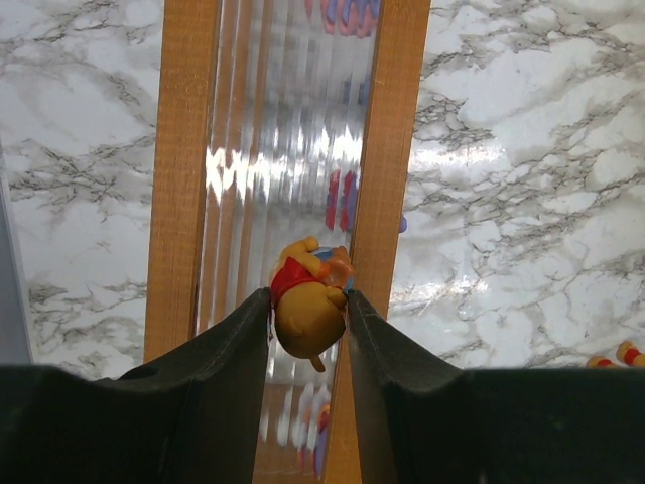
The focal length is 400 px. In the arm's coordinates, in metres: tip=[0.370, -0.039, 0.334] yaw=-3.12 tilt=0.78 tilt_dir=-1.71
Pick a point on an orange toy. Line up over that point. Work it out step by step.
Orange toy: at (309, 307)
Where the gripper would land: (308, 296)
Offset right in the image ≈ -0.001 m
Offset up in the image ≈ 0.000 m
Image right, in the arm's axes = (cos(yaw), sin(yaw)) = (cos(-3.12), sin(-3.12)) = (-1.000, -0.022)
Image up, in the arm's axes = (-sin(yaw), cos(yaw)) = (0.022, -1.000)
Move = offset right × image right + offset up × image up = -0.001 × (-1.000, -0.022) + 0.000 × (0.022, -1.000) = (0.001, 0.000) m
Target = tip + move = (0.370, -0.039) + (0.001, 0.000) = (0.371, -0.039) m
Distance to move = √(0.001² + 0.000²) = 0.001 m
Lined up already (within 0.02 m)? 0.001 < 0.02, so yes
